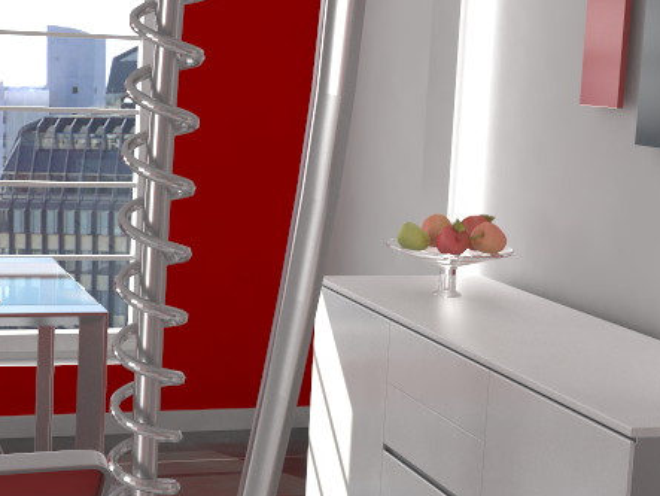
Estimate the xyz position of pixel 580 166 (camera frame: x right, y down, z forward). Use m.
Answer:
(0.78, -0.26, 4.26)

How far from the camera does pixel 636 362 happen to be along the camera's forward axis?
3.46m

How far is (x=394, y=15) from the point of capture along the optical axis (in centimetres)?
504

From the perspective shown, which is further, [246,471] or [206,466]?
[206,466]

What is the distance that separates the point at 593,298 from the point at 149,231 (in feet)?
12.2

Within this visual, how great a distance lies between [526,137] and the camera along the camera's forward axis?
15.0 feet

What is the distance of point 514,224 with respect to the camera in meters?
4.64

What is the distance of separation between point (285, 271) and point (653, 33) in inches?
140

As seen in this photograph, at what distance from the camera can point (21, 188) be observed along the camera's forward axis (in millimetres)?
5362

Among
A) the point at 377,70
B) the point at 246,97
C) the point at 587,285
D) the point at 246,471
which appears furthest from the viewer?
the point at 246,97

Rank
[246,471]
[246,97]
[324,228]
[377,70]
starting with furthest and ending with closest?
1. [246,97]
2. [377,70]
3. [246,471]
4. [324,228]

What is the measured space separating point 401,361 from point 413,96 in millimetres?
1355

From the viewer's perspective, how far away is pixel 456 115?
5.00 metres

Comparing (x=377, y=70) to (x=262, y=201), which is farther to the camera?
(x=262, y=201)

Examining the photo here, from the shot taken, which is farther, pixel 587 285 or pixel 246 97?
pixel 246 97

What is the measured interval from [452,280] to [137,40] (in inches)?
76.6

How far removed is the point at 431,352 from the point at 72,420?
2.26 metres

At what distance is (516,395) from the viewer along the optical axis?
3.26 m

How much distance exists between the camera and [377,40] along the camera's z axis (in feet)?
17.0

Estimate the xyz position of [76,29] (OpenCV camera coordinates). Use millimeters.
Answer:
(-1040, -903, 5345)

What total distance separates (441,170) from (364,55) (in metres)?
0.72

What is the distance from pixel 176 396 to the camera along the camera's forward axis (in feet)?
18.4

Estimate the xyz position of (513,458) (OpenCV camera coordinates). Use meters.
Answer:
(0.44, 0.51, 3.28)
